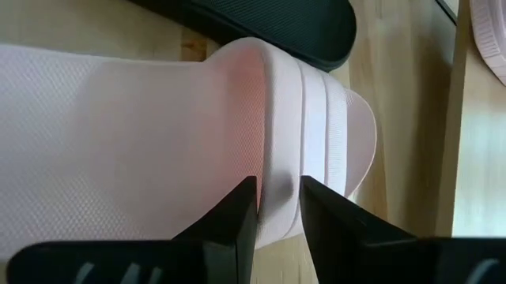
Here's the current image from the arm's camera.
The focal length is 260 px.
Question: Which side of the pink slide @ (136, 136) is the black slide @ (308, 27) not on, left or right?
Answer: left

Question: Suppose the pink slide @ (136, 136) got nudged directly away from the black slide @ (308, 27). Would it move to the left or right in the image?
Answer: left

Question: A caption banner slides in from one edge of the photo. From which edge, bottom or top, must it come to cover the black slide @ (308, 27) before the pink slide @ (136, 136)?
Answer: top

